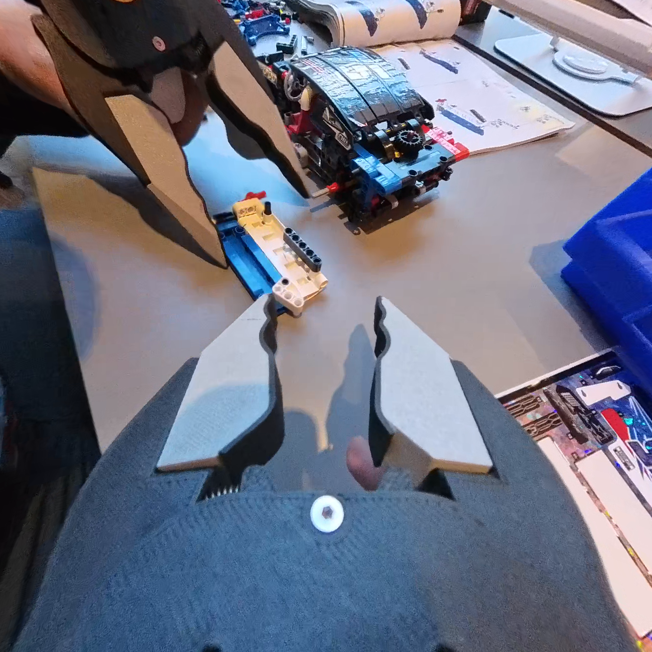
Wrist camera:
How far is the subassembly at 271,254 from me, looking through this camera?
a: 35 cm
b: 20 cm
c: 6 cm
d: 11 cm
b: 20 cm
How far does the car at 363,123 sit from the subassembly at 271,254?
a: 11 cm
b: 5 cm
c: 8 cm
a: 11 cm
How far off is the point at 428,148 from whoever took this picture?
a: 15 cm
b: 21 cm
c: 42 cm
d: 30 cm
b: 21 cm
how far the point at 341,116 from the point at 282,374
a: 36 cm
b: 19 cm
c: 9 cm
b: 19 cm
am i right that the point at 598,297 is further from camera than the point at 237,399
a: Yes
b: No
a: Yes
